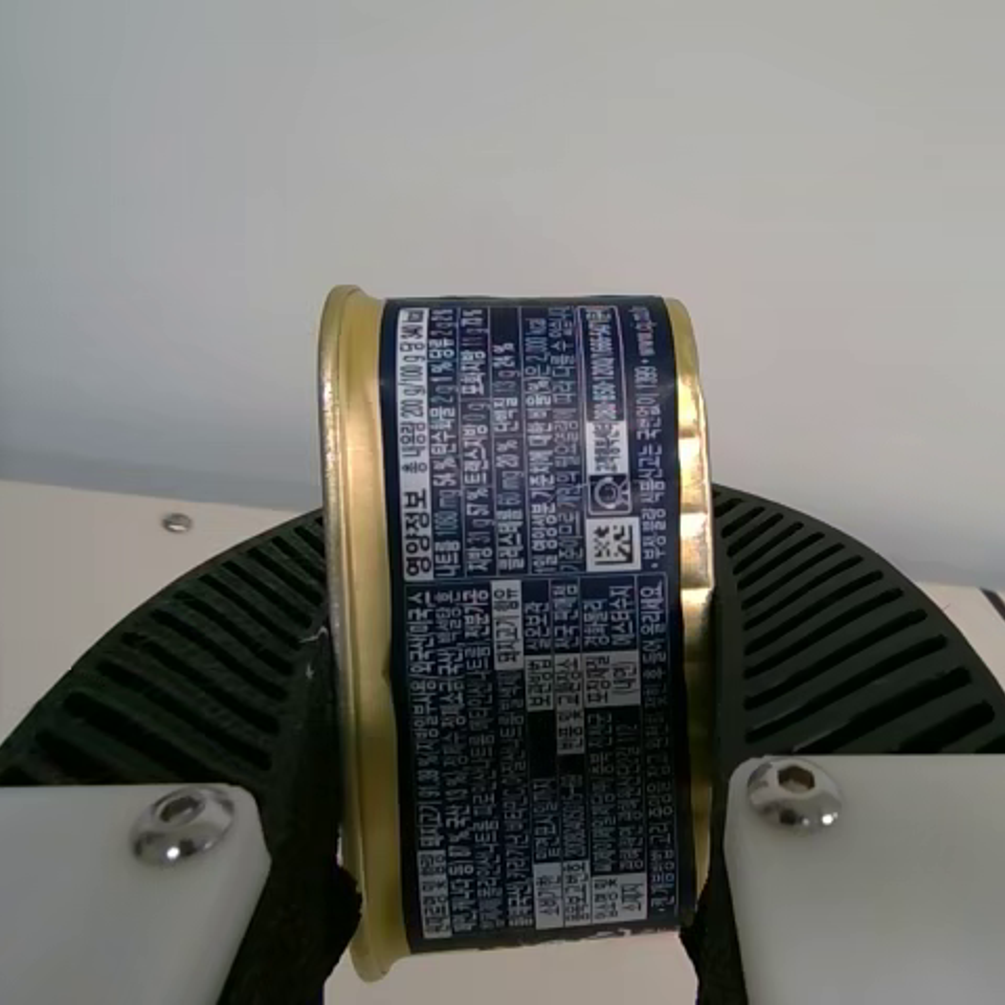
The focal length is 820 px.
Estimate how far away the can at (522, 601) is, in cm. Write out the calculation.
Actual span ≈ 8.1 cm
Edges: (505, 301), (543, 940)
Apparent span = √((543 − 505)² + (940 − 301)²) = 640 px
Distance from the camera = focal length × actual span ÷ apparent span = 820 × 8.1 ÷ 640 = 10.4 cm
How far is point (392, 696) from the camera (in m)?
0.098
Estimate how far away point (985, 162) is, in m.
0.483
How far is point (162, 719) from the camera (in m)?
0.083
